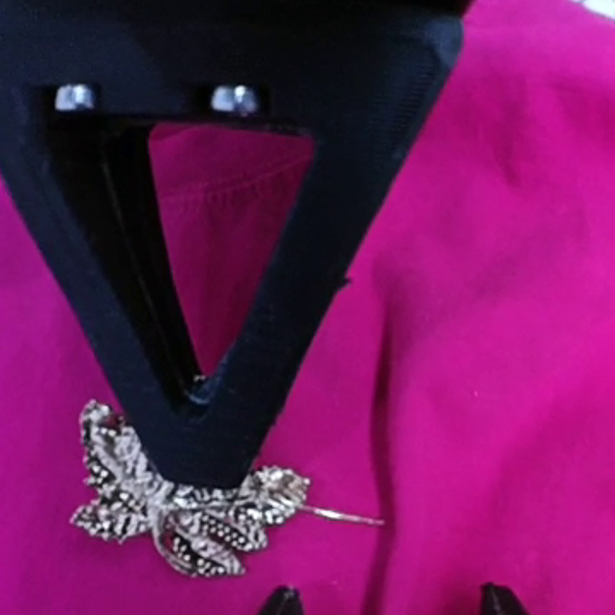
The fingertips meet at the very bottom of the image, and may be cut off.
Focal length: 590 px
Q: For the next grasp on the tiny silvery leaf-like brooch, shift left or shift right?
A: left
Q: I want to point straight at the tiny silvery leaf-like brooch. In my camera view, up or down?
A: up
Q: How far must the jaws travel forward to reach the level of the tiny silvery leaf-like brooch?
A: 9mm
